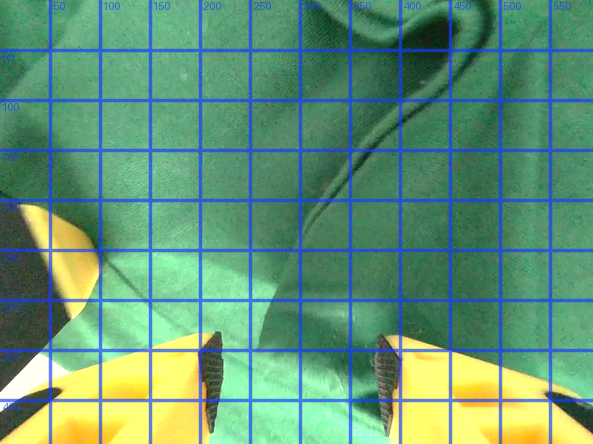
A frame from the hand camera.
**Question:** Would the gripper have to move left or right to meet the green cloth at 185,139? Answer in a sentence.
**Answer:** To bring the tool in line with the green cloth at 185,139, nudge it left.

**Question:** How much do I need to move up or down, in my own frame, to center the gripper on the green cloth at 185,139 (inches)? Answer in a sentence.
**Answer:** Measured in the wrist cam image, the green cloth at 185,139's vertical distance from the end effector's aim line is 1.8 inches up.

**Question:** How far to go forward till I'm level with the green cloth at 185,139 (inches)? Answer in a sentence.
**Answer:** The remaining forward travel before the fingers are even with the green cloth at 185,139 is 1.6 inches.

